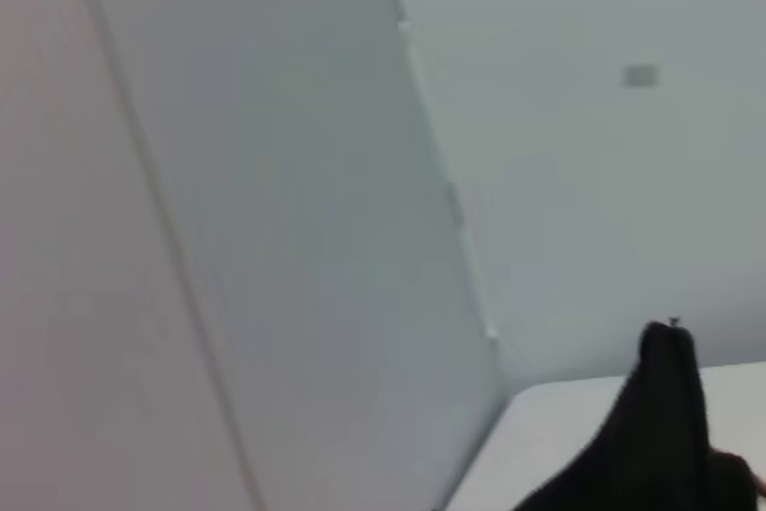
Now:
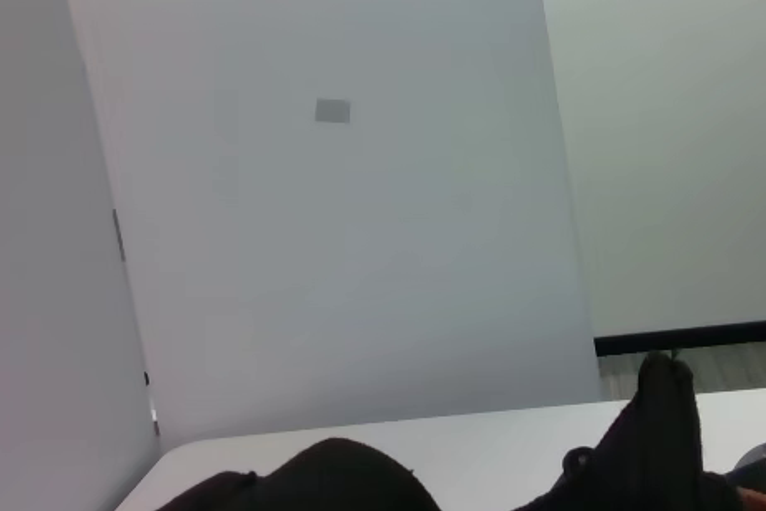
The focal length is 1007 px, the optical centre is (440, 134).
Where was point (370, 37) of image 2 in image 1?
[669, 3]
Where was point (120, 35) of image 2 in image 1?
[439, 28]
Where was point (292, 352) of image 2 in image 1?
[619, 302]
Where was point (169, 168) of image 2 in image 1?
[493, 142]
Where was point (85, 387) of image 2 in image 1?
[445, 340]
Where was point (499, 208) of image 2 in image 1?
out of view
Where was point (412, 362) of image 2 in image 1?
[735, 308]
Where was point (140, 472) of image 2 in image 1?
[495, 410]
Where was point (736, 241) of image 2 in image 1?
out of view
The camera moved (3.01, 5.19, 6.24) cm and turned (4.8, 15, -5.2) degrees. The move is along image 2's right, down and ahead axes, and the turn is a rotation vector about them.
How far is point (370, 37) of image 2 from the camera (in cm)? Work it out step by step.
Same point in image 1: (669, 3)
Lens distortion: small
Corrected for the turn = (669, 3) rotated by (-4.8, -15, 5.2) degrees = (408, 99)
Shift in y = 99 - 37 = 62 px
Pixels from centre = 99 - 134 = -35 px
Depth = (focal length * move down - pixels from centre * move ahead) / shift = (1007 * 5.19 - (-35) * 6.24) / 62 = (5226.33 - (-218.4)) / 62 = 5444.73 / 62 = 87.8 cm
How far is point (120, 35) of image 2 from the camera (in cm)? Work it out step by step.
Same point in image 1: (439, 28)
Lens distortion: small
Corrected for the turn = (439, 28) rotated by (-4.8, -15, 5.2) degrees = (176, 99)
Shift in y = 99 - 35 = 64 px
Pixels from centre = 99 - 134 = -35 px
Depth = (focal length * move down - pixels from centre * move ahead) / shift = (1007 * 5.19 - (-35) * 6.24) / 64 = (5226.33 - (-218.4)) / 64 = 5444.73 / 64 = 85.1 cm
